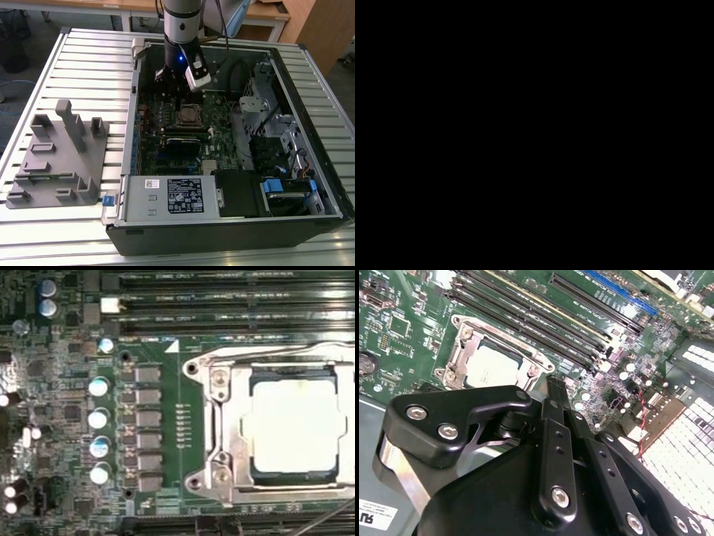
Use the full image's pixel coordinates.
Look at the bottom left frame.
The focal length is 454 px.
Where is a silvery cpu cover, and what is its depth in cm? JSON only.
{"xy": [223, 412], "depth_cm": 21.3}
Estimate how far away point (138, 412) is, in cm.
21.1
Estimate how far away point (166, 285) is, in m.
0.215
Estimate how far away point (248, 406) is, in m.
0.212
